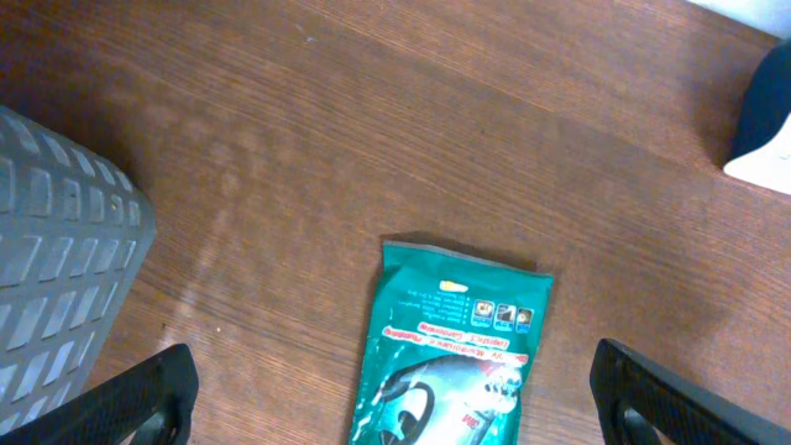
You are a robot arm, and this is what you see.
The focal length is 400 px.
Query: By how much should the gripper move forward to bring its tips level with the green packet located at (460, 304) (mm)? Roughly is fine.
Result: 181
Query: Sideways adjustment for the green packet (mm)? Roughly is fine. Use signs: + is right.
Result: 50
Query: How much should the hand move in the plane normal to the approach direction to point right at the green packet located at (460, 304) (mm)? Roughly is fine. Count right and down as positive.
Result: 50, 122
